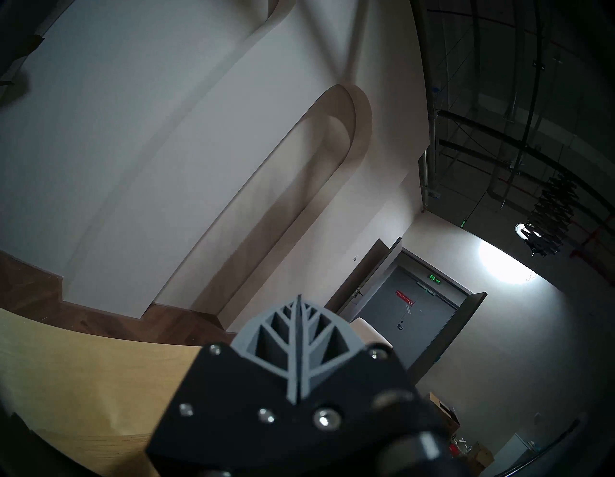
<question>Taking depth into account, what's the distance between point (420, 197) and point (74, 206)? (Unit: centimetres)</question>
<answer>451 centimetres</answer>
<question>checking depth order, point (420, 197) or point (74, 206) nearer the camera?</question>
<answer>point (74, 206)</answer>
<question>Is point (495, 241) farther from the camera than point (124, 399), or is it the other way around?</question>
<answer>point (495, 241)</answer>
